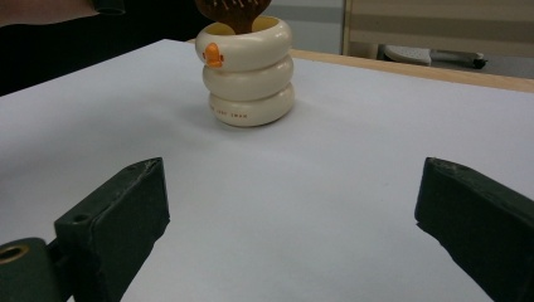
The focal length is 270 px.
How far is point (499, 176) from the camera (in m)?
0.215
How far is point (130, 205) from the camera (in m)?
0.068
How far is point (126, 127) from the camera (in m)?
0.337
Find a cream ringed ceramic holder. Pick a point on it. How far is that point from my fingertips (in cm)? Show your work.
Where the fingertips would meet: at (288, 166), depth ≈ 11.2 cm
Cream ringed ceramic holder: at (247, 72), depth ≈ 26.9 cm
Forward = object depth - fingertip depth = 26.9 - 11.2 = 15.7 cm
Right of the fingertips ≈ -2.7 cm
Down from the fingertips ≈ -8.4 cm
Straight-line distance = sqrt(forward^2 + right^2 + down^2) = sqrt(15.7^2 + (-2.7)^2 + (-8.4)^2) = 18.0 cm
